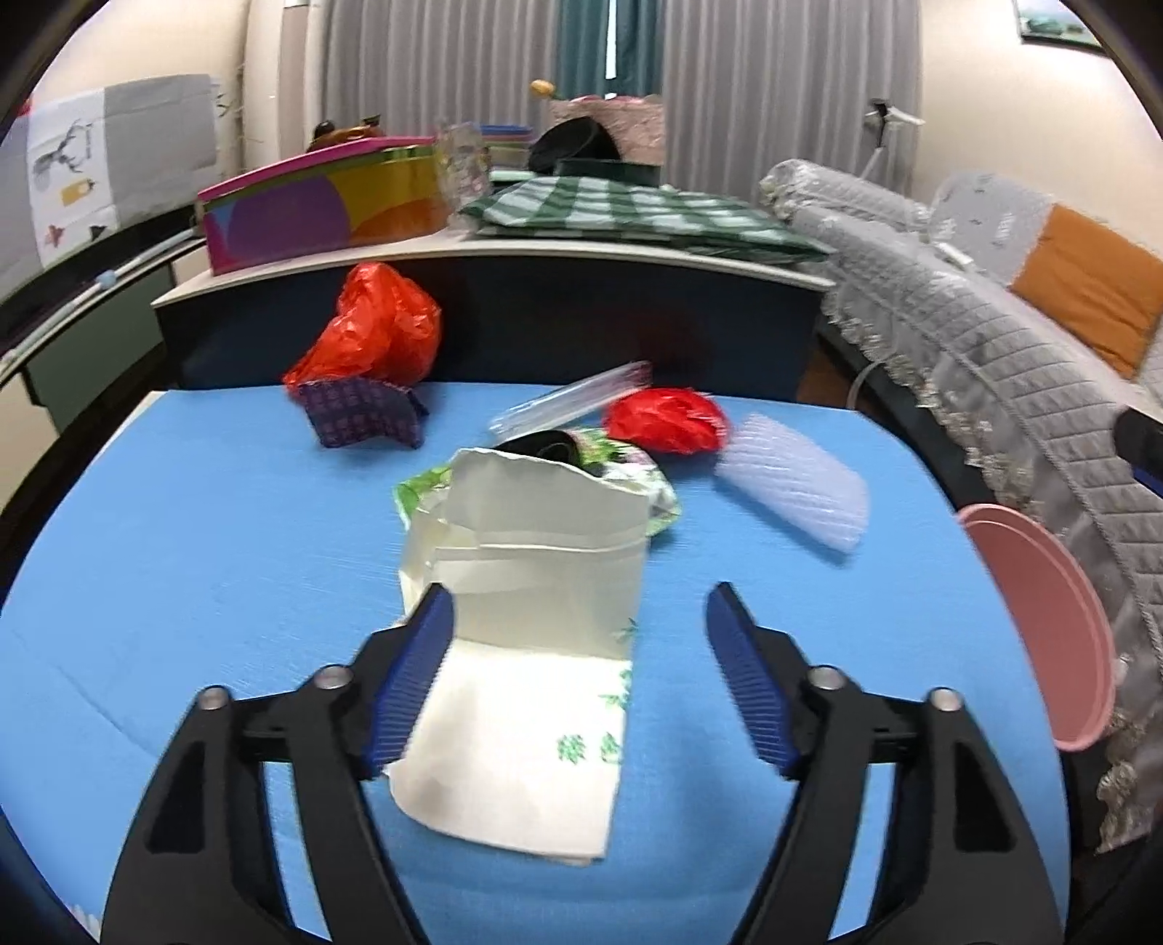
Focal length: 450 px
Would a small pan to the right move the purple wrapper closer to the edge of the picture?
yes
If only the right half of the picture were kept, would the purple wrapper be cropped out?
yes
